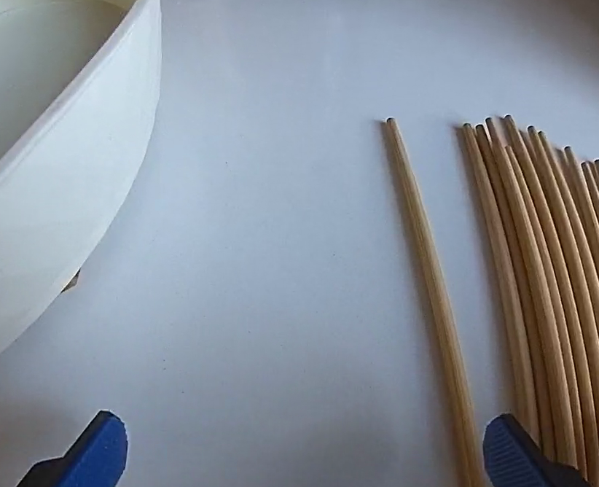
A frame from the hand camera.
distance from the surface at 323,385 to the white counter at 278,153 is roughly 10 cm
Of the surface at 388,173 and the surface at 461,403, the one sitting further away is the surface at 388,173.
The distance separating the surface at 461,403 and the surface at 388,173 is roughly 10 cm.
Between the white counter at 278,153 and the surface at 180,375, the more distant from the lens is the white counter at 278,153.
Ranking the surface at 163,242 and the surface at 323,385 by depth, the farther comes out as the surface at 163,242.
